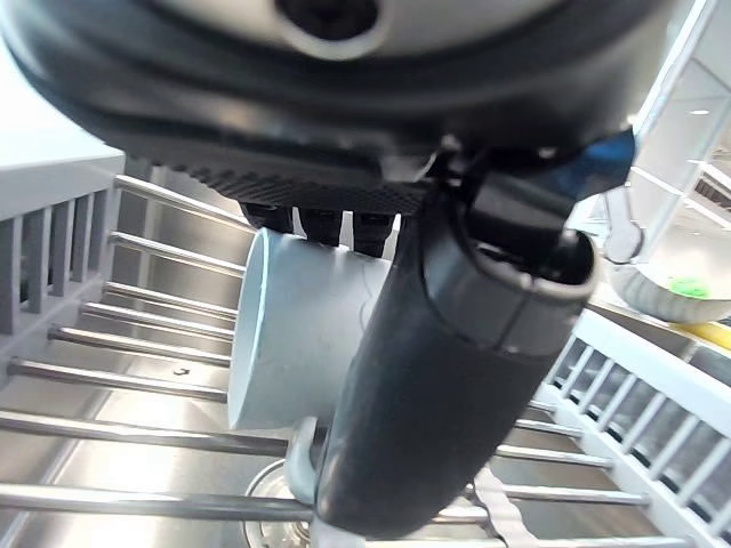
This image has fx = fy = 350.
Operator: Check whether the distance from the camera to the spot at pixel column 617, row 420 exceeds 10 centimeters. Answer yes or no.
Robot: yes
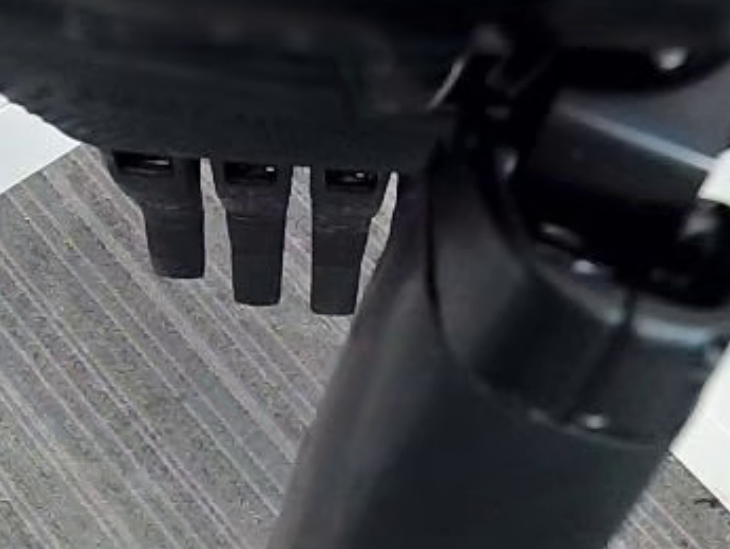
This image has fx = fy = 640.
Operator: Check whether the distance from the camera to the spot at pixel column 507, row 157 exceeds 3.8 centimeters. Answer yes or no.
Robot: yes
